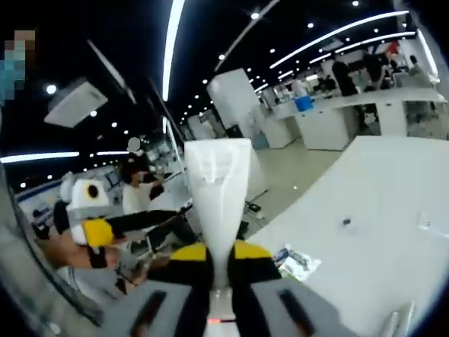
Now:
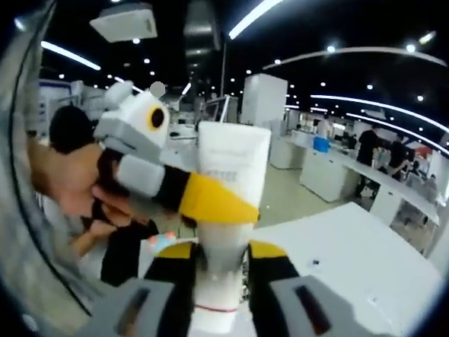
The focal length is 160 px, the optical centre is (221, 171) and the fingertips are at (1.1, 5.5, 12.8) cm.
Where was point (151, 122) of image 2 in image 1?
[91, 196]
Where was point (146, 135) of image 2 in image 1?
[93, 205]
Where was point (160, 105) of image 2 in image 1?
[91, 182]
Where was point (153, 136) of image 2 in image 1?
[97, 203]
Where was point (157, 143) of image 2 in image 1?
[100, 206]
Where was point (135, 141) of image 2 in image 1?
[91, 212]
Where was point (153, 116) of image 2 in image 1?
[90, 192]
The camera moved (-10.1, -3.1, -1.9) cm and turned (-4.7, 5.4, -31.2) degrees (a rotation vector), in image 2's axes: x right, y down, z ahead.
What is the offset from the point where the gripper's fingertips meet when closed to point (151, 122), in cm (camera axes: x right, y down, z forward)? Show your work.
Same point in image 1: (91, 196)
Lens distortion: too large to triangulate
Depth ≈ 14.7 cm
Right of the camera ≈ -7.2 cm
Down from the camera ≈ -5.1 cm
From the fingertips = (right, down, depth) − fingertips = (-7.2, -5.1, 14.7) − (1.1, 5.5, 12.8) = (-8.3, -10.6, 1.9) cm
Is that point where the fingertips would close? no
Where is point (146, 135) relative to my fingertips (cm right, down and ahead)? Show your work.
Same point in image 1: (93, 205)
Lens distortion: too large to triangulate
Depth ≈ 14.8 cm
Right of the camera ≈ -7.7 cm
Down from the camera ≈ -3.7 cm
From the fingertips = (right, down, depth) − fingertips = (-7.7, -3.7, 14.8) − (1.1, 5.5, 12.8) = (-8.8, -9.2, 2.0) cm
Is that point where the fingertips would close? no
